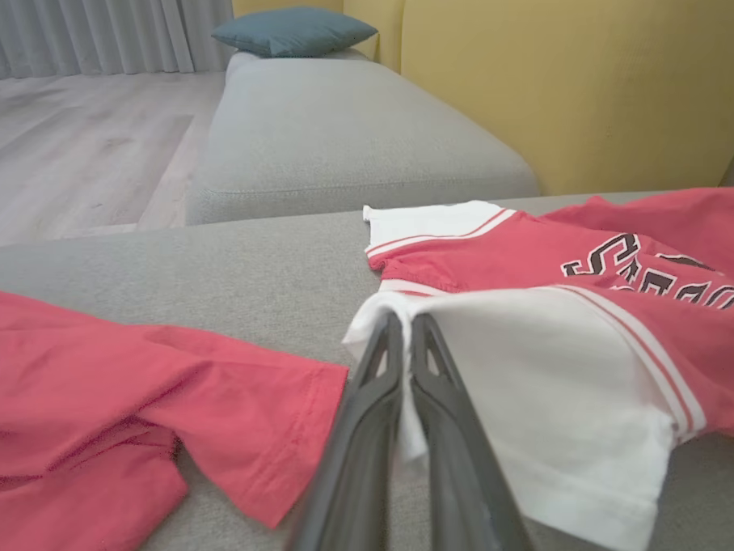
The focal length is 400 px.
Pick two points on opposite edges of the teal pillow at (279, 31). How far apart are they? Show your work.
Physical size ≈ 64.4 cm
Edges: (213, 31), (377, 31)
Size in pixels = 377 - 213 = 164 px
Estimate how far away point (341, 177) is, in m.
0.577
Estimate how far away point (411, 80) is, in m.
1.329
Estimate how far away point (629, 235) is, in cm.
31.2
